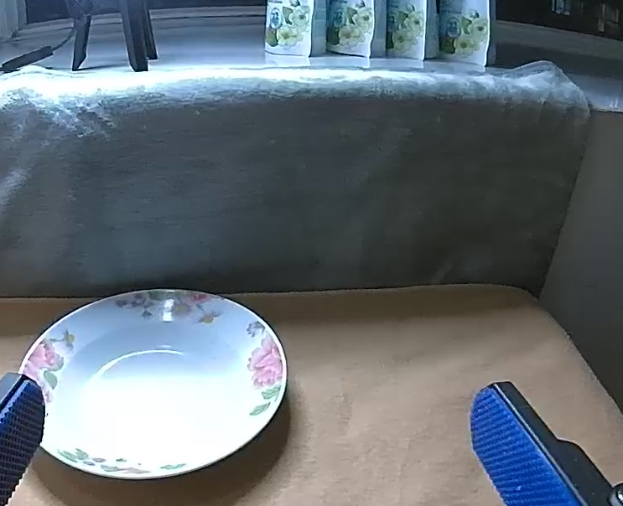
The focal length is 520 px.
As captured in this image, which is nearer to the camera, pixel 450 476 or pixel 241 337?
pixel 450 476

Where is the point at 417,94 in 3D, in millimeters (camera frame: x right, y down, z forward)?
(79, -114, 357)

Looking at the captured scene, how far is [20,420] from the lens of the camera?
3.54 inches

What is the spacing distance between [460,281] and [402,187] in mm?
110

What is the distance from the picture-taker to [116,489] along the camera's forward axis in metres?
0.26

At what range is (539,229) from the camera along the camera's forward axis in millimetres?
418

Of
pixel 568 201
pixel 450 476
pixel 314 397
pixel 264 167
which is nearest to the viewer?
pixel 450 476

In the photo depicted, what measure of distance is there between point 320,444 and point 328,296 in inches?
5.58

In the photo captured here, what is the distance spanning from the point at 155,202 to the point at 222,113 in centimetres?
8.2

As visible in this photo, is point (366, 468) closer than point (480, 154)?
Yes

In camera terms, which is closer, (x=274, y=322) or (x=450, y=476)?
(x=450, y=476)

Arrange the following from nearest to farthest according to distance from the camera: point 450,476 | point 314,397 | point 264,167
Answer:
point 450,476, point 314,397, point 264,167

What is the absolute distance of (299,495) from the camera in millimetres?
271

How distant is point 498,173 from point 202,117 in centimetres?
23.0

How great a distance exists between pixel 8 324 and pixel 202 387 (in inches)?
7.26

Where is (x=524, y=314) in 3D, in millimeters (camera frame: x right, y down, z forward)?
(184, 53, 418)

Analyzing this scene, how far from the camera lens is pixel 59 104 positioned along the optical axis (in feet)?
1.07

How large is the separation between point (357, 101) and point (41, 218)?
24.8cm

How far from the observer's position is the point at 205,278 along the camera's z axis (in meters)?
0.40

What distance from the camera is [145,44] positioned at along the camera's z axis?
1.362 ft

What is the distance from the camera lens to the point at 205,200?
371 millimetres

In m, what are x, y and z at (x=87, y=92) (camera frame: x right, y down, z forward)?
(-0.159, -0.115, 0.333)

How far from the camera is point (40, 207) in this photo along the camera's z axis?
34.4 centimetres
